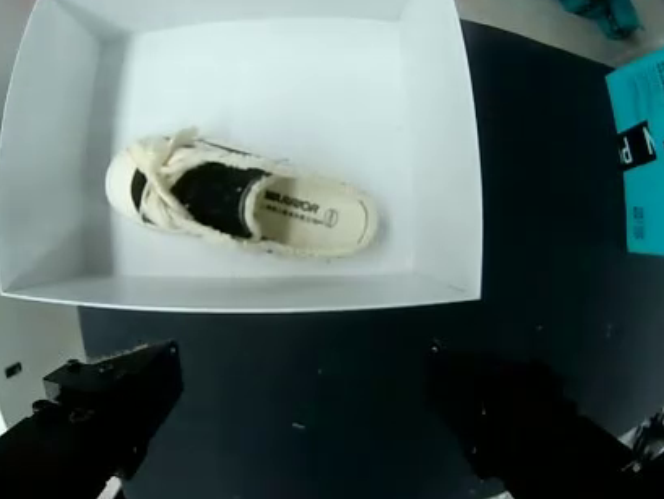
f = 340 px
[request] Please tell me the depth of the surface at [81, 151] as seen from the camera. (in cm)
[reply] 30.3 cm
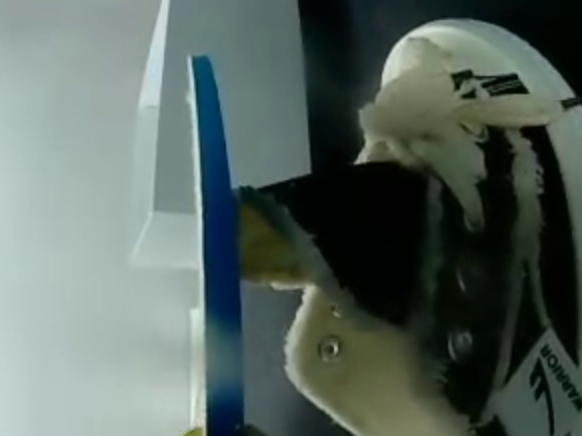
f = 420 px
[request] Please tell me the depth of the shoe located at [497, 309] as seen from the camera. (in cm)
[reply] 11.0 cm
